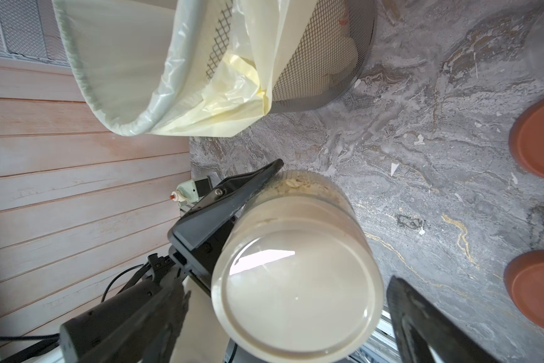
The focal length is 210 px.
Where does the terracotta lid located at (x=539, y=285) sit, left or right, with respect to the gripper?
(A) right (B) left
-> A
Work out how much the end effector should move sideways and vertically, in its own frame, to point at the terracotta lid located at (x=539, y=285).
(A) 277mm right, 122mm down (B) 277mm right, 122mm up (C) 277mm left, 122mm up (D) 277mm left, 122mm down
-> A
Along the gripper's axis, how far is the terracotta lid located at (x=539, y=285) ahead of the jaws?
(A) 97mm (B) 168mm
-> A
